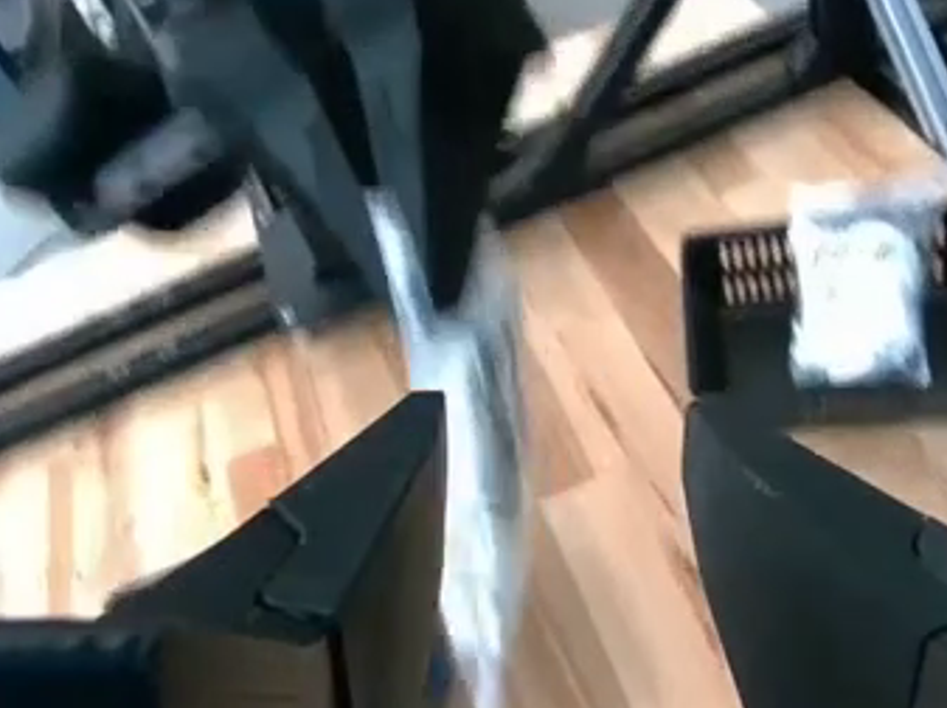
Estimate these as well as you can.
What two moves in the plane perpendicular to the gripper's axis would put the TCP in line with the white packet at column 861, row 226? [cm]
17.6 cm right, then 6.7 cm down
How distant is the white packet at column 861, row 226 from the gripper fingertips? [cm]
About 38.8 cm
